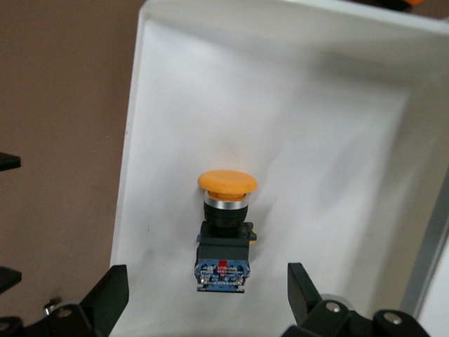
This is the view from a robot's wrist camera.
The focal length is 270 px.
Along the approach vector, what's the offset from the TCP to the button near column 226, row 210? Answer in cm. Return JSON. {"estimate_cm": 2}
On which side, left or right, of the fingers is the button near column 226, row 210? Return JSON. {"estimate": "right"}
